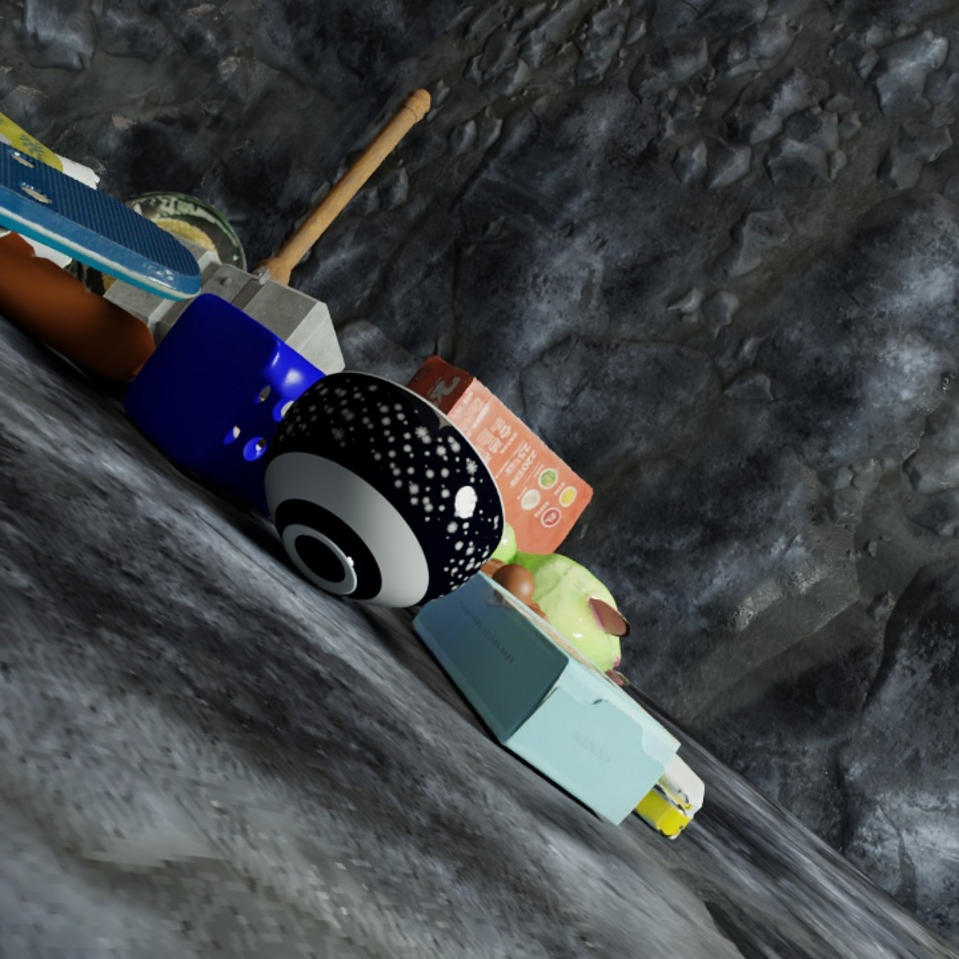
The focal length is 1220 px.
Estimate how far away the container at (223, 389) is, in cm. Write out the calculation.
Edge pixels: (123, 395), (264, 492)
True size across the view ≈ 9.2 cm
Size in pixels = sqrt((264 - 123)^2 + (492 - 395)^2) = 171 px
Depth = focal length * true size / size in pixels = 1220 * 9.2 / 171 = 65.6 cm
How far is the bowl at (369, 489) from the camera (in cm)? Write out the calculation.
Edge pixels: (264, 492), (500, 492)
True size across the view ≈ 11.1 cm
Size in pixels = 500 - 264 = 236 px
Depth = focal length * true size / size in pixels = 1220 * 11.1 / 236 = 57.4 cm
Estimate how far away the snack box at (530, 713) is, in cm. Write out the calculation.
Edge pixels: (430, 602), (648, 793)
True size across the view ≈ 14.8 cm
Size in pixels = sqrt((648 - 430)^2 + (793 - 602)^2) = 290 px
Depth = focal length * true size / size in pixels = 1220 * 14.8 / 290 = 62.3 cm
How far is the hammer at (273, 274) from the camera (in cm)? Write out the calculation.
Edge pixels: (104, 297), (431, 102)
True size across the view ≈ 29.8 cm
Size in pixels = sqrt((431 - 104)^2 + (297 - 102)^2) = 381 px
Depth = focal length * true size / size in pixels = 1220 * 29.8 / 381 = 95.4 cm
